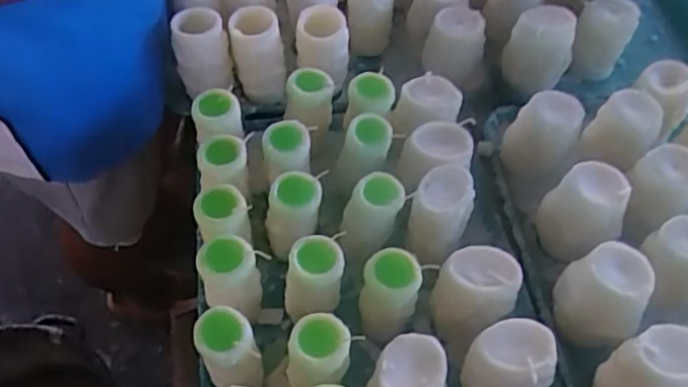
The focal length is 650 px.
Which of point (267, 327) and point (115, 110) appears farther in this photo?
point (115, 110)

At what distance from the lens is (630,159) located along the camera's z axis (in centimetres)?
71.5

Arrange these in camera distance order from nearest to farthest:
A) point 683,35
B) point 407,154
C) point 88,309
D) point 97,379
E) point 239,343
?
point 239,343, point 407,154, point 683,35, point 97,379, point 88,309

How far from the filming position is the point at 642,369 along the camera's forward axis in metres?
0.546

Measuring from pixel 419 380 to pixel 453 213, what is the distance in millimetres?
184

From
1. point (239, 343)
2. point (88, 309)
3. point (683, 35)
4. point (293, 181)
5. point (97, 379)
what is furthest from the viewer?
point (88, 309)

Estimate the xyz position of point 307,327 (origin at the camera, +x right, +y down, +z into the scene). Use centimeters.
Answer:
(-3.2, 11.8, 56.7)

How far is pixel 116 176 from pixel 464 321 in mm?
566

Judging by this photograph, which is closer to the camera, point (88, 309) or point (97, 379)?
point (97, 379)

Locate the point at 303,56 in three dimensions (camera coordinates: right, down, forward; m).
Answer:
(-0.051, -0.174, 0.819)

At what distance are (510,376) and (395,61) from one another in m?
0.529

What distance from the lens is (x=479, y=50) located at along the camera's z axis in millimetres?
820

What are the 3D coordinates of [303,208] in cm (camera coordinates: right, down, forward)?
(-4.0, 1.5, 63.9)

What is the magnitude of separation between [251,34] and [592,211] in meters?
0.434

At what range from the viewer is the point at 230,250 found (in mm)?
604

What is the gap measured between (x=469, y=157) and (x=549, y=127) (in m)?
0.095

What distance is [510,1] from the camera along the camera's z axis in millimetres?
835

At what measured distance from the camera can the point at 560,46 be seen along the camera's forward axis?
0.785 meters

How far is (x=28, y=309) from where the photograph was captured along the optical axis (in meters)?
1.434

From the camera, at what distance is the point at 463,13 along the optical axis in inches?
32.36

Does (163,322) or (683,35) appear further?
(163,322)

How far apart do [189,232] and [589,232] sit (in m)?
0.919

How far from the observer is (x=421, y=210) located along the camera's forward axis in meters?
0.653
